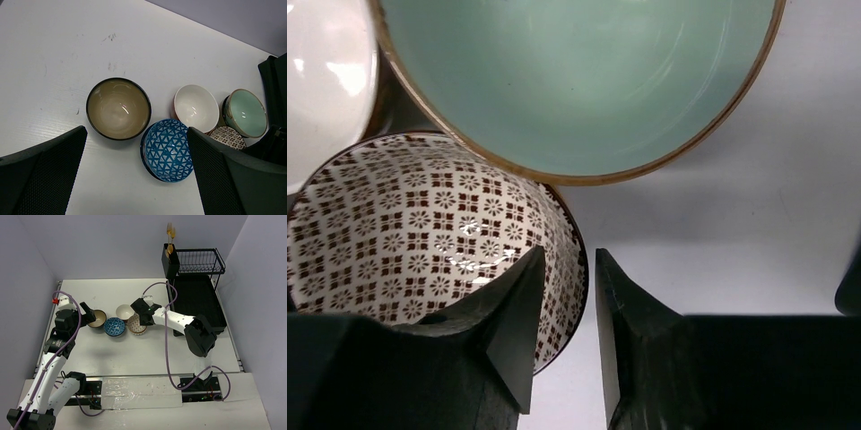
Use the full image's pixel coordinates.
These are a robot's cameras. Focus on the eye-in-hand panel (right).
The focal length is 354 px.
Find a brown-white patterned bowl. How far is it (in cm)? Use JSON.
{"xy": [421, 234], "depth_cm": 17.1}
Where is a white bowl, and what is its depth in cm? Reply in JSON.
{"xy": [324, 72], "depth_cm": 17.3}
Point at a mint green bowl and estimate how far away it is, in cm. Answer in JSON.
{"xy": [583, 82], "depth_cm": 14.9}
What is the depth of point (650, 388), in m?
0.044
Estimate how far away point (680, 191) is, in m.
0.199
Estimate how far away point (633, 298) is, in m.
0.091
